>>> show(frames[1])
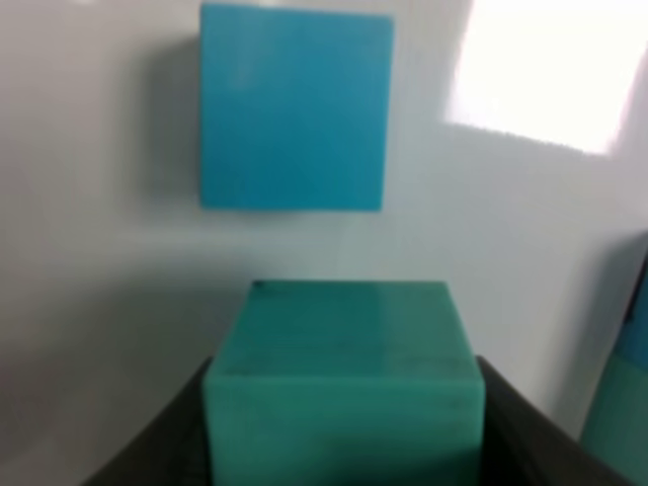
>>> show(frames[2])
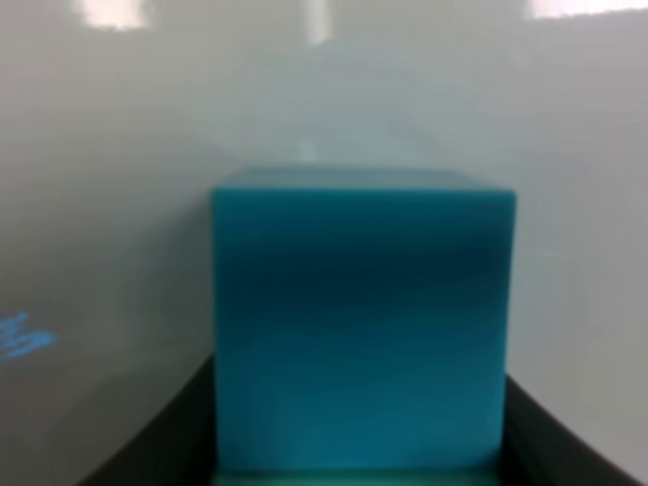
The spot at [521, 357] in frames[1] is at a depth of 73.5cm.
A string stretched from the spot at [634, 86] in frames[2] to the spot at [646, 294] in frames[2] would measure 16.2cm.
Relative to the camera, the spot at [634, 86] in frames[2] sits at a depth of 44.7cm.
